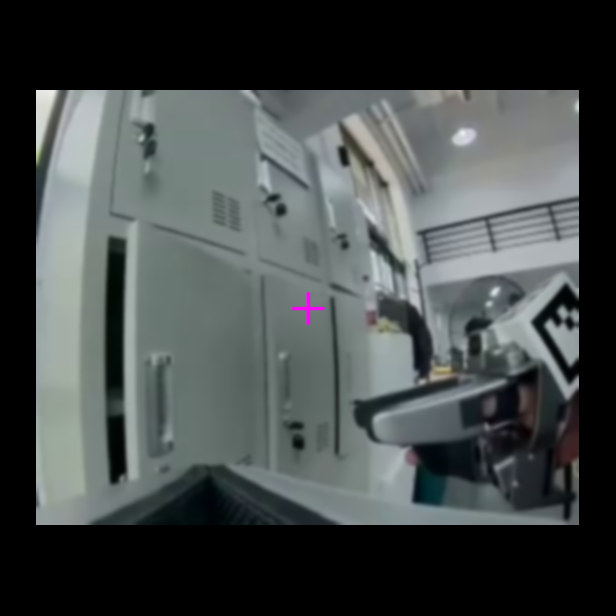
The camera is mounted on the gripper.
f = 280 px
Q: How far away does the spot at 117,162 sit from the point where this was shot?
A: Roughly 29.3 centimetres.
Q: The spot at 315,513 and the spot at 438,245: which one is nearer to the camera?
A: The spot at 315,513 is closer.
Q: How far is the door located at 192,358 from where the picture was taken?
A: 31.6 centimetres from the camera.
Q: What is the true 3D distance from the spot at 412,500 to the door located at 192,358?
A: My estimate is 181.1 centimetres.
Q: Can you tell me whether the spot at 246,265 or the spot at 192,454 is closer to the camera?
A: It looks like the spot at 192,454 is nearer.
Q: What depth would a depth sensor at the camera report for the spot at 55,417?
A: It's about 28.2 centimetres away.
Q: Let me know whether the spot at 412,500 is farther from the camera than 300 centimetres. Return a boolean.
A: false
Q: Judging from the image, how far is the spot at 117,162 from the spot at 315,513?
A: 42.3 centimetres or so.
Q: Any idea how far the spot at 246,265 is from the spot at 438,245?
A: Just about 736.6 centimetres.
